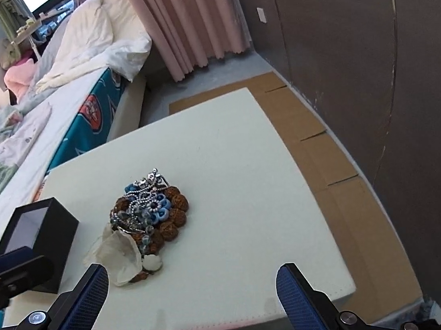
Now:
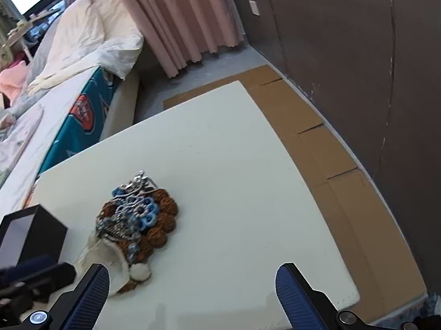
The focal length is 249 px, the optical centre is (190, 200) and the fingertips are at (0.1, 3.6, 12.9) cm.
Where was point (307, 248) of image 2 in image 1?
[308, 248]
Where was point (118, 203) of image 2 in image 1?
[131, 199]
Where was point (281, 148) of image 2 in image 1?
[286, 154]
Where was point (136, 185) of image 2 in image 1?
[150, 182]
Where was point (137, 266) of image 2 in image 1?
[149, 257]
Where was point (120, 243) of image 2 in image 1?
[134, 235]
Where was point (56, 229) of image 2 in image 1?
[68, 223]
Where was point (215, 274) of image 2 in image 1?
[222, 266]
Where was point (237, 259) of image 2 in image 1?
[243, 253]
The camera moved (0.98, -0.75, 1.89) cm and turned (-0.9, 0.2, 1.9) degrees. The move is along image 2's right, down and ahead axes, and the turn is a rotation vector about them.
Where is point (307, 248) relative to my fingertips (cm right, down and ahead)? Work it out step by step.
In image 1: (308, 248)
Lens distortion: too large to triangulate
Depth by eye ~ 17.9 cm
Right of the camera ~ 9.2 cm
Down from the camera ~ 3.8 cm
Offset = (right, down, depth) - fingertips = (9.2, 3.8, 17.9) - (0.1, 3.6, 12.9) = (9.1, 0.2, 5.0) cm
Is that point where the fingertips would close? no
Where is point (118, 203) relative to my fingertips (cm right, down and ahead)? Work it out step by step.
In image 1: (131, 199)
Lens distortion: too large to triangulate
Depth by eye ~ 26.9 cm
Right of the camera ~ -8.1 cm
Down from the camera ~ 0.3 cm
Offset = (right, down, depth) - fingertips = (-8.1, 0.3, 26.9) - (0.1, 3.6, 12.9) = (-8.2, -3.3, 14.0) cm
Is that point where the fingertips would close? no
